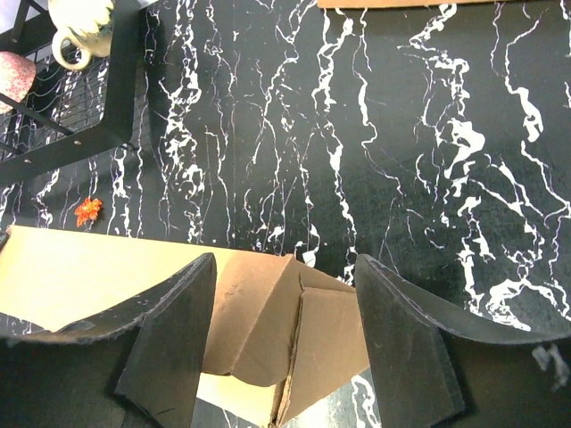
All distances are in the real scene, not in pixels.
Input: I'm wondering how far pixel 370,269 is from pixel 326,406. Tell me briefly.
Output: My estimate is 24.8 centimetres.
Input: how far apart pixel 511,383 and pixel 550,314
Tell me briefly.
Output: Roughly 27.9 centimetres.
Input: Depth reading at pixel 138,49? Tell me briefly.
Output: It's 55.0 centimetres away.
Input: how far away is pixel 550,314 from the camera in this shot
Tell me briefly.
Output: It's about 26.8 centimetres away.
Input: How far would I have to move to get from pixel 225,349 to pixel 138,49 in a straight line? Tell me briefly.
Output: Somewhere around 56.1 centimetres.
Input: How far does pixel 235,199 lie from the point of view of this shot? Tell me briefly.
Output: It's 41.1 centimetres away.
